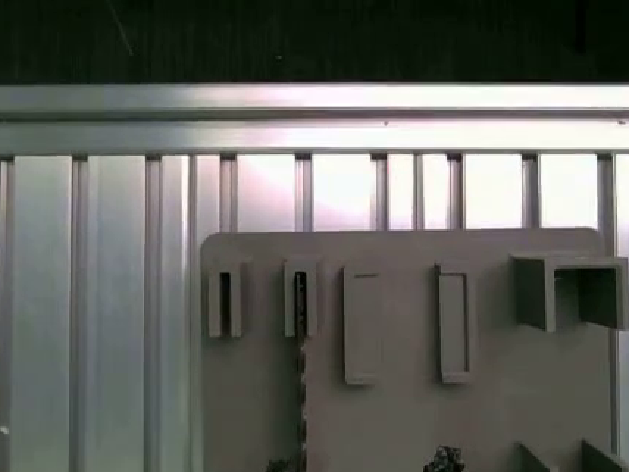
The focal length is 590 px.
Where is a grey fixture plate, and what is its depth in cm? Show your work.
Pixel: (425, 353)
Edges: (203, 405), (613, 399)
Apparent span = √((613 − 203)² + (405 − 399)²) = 410 px
True span ≈ 21.0 cm
Depth = focal length × true span ÷ apparent span = 590 × 21.0 ÷ 410 = 30.2 cm
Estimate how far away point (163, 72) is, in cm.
109.3
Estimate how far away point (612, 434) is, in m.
0.30
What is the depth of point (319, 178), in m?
0.30
